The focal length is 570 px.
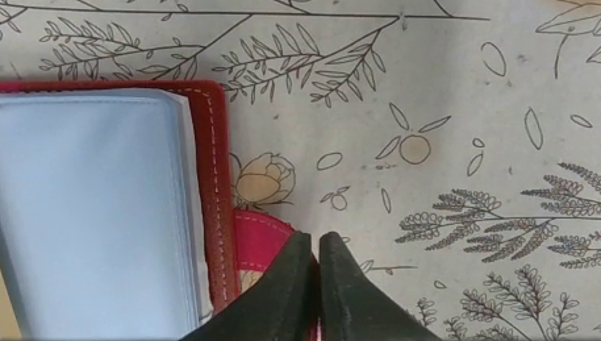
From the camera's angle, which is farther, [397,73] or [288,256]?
[397,73]

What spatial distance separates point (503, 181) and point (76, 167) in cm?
12.7

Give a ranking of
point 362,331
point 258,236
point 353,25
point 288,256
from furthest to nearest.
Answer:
point 258,236 > point 353,25 > point 288,256 > point 362,331

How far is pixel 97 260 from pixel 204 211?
0.038 meters

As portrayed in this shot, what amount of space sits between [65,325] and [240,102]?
95mm

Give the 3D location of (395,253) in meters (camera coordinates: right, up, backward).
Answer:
(0.031, -0.027, -0.183)

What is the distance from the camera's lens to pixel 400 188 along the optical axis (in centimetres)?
17.4

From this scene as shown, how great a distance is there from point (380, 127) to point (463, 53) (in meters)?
0.031

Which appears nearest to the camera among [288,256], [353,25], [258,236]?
[288,256]

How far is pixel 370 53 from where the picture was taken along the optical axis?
6.24 inches

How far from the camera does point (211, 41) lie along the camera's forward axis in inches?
6.27

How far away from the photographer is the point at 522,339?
193 mm

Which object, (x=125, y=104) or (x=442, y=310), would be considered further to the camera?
(x=442, y=310)

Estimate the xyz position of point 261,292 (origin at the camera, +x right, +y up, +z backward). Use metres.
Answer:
(-0.007, -0.022, -0.100)

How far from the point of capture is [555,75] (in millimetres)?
158

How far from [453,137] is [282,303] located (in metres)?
0.092

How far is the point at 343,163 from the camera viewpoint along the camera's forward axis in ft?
0.562

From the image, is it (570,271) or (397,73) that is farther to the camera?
(570,271)

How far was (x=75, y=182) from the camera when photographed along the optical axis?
0.169m

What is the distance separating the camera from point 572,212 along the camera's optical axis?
0.571 feet

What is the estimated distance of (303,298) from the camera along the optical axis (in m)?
0.100

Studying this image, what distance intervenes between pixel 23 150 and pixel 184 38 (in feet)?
0.182

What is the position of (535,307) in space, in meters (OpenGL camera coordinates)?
(0.079, -0.046, -0.188)
